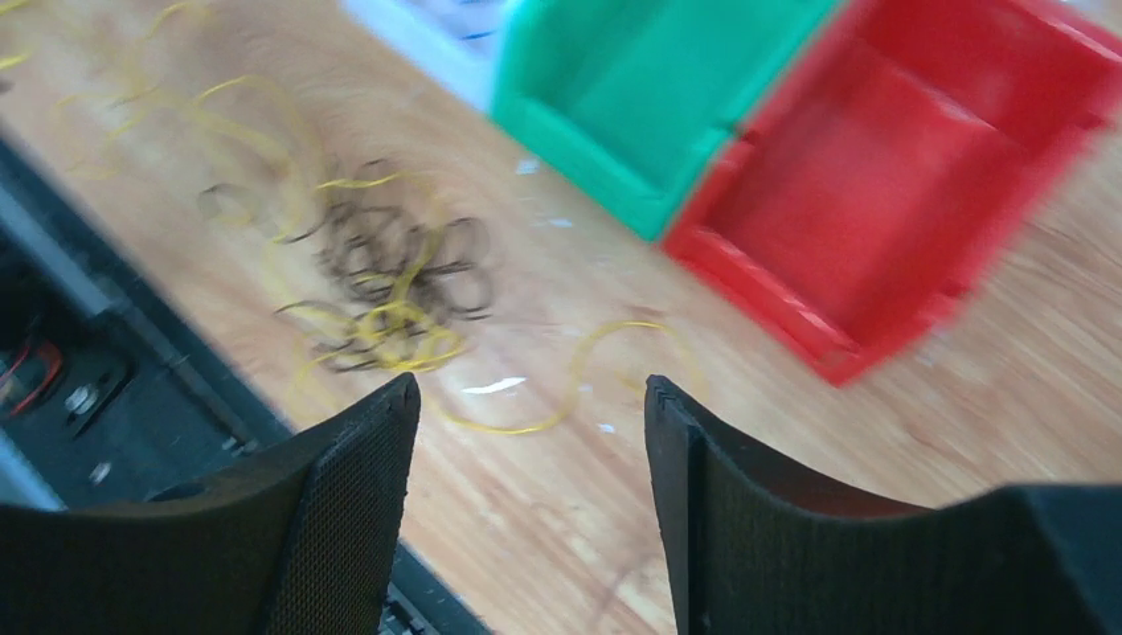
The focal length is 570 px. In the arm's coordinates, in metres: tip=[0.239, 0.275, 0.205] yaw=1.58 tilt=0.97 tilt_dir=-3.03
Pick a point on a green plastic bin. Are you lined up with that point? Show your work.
Green plastic bin: at (637, 76)
Spot straight below the gripper: (595, 379)
Offset right in the picture ~ 0.028 m
Offset up in the picture ~ 0.184 m
Picture right, in the arm's axes = (cos(yaw), sin(yaw)) = (cos(1.58), sin(1.58)) = (-0.009, 1.000)
Picture up, in the arm's axes = (-sin(yaw), cos(yaw)) = (-1.000, -0.009)
Move = offset right * picture right + offset up * picture up = 0.028 * (-0.009, 1.000) + 0.184 * (-1.000, -0.009) = (-0.184, 0.026) m
Target = tip + move = (0.239, 0.275) + (-0.184, 0.026) = (0.055, 0.301) m
Length of the move = sqrt((-0.184)**2 + 0.026**2) = 0.186 m
Lined up (within 0.02 m)? 0.186 >= 0.02, so no
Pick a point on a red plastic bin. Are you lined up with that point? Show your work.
Red plastic bin: at (941, 102)
Spot straight below the gripper: (595, 379)
Offset right in the picture ~ 0.196 m
Offset up in the picture ~ 0.154 m
Picture right, in the arm's axes = (cos(yaw), sin(yaw)) = (cos(1.58), sin(1.58)) = (-0.009, 1.000)
Picture up, in the arm's axes = (-sin(yaw), cos(yaw)) = (-1.000, -0.009)
Move = offset right * picture right + offset up * picture up = 0.196 * (-0.009, 1.000) + 0.154 * (-1.000, -0.009) = (-0.156, 0.195) m
Target = tip + move = (0.239, 0.275) + (-0.156, 0.195) = (0.083, 0.470) m
Length of the move = sqrt((-0.156)**2 + 0.195**2) = 0.250 m
Lined up (within 0.02 m)? 0.250 >= 0.02, so no
